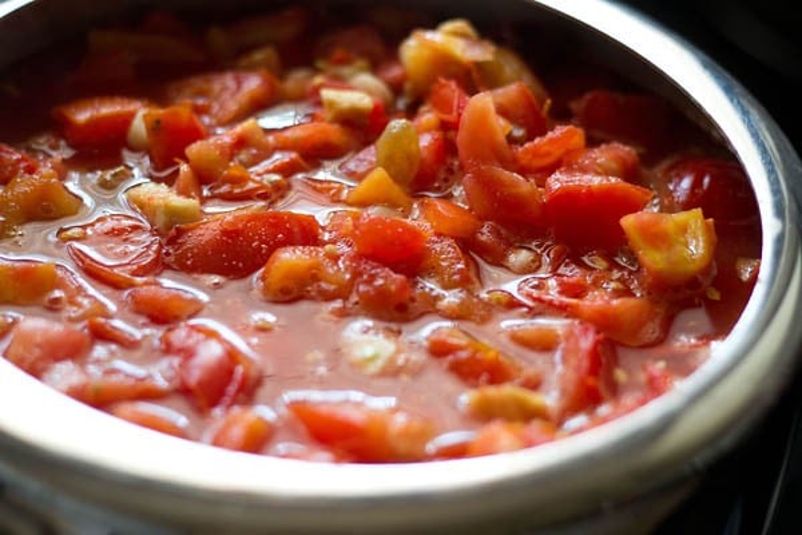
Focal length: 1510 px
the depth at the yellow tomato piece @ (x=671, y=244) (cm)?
37.3 cm
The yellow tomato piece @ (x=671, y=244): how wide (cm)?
2.3 cm
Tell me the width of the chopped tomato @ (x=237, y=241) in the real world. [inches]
0.6 in
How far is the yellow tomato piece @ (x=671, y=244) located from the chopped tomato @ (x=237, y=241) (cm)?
10.8 cm
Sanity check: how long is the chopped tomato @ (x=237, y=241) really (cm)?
3.9 cm
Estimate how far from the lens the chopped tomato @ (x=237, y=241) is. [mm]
377 mm
